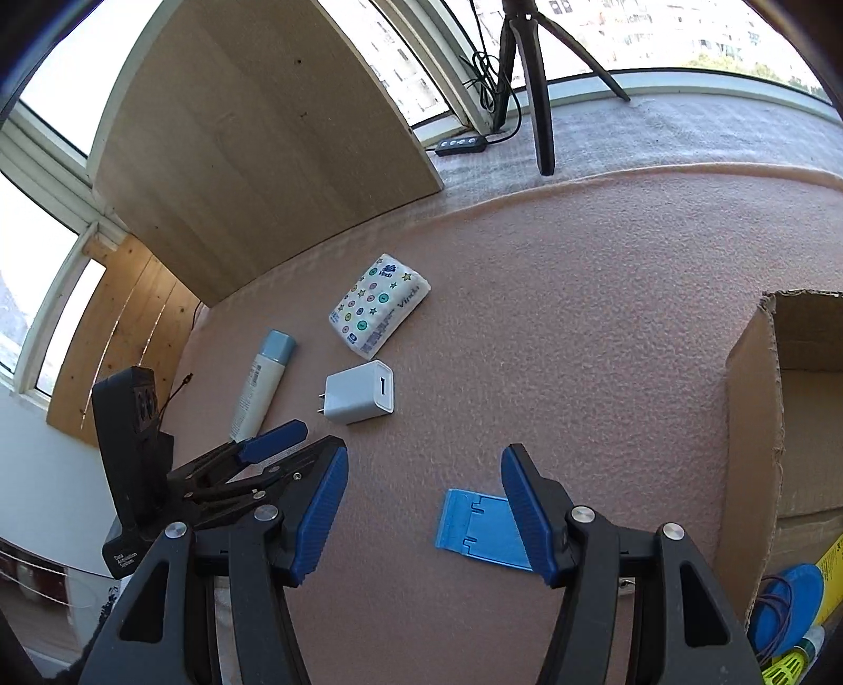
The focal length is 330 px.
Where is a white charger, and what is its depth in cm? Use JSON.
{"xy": [361, 398], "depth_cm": 21.0}
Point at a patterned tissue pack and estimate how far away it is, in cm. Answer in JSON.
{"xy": [380, 303], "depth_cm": 23.2}
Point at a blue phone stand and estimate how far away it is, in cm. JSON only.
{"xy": [480, 527], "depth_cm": 15.6}
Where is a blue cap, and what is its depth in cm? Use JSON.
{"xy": [278, 347], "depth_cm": 29.6}
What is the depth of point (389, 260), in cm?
24.9
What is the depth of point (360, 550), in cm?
18.9
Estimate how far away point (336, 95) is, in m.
0.224
